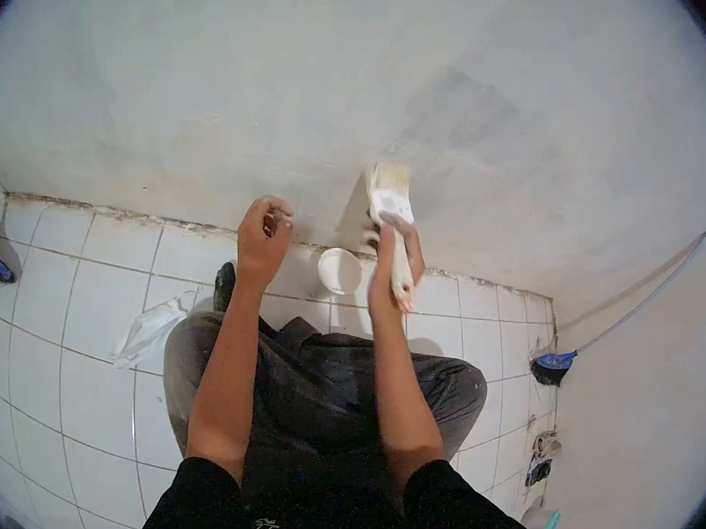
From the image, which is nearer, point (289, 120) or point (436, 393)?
point (289, 120)

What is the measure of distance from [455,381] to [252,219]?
0.45 meters

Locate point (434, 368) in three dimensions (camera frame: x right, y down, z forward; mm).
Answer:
(155, 195, 484)

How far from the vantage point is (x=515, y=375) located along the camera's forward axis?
0.81 m

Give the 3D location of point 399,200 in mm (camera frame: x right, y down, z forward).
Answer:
(65, -89, 379)

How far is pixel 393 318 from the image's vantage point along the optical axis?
348mm

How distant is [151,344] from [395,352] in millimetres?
451

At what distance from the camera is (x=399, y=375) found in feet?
1.13

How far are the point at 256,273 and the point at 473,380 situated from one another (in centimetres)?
43.8

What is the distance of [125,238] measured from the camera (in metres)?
0.46

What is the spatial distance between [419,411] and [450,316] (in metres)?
0.47

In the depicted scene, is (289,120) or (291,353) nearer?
(289,120)

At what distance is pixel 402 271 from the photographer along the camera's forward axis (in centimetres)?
33.5

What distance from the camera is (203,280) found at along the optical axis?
1.690 feet

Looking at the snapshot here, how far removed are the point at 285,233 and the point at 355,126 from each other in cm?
17.0

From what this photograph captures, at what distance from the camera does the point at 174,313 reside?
0.45 meters

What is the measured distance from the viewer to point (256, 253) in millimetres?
343

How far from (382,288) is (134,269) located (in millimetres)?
509

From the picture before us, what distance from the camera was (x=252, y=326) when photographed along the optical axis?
0.34 m

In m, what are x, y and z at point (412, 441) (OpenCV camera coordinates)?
(0.080, 0.234, 0.308)
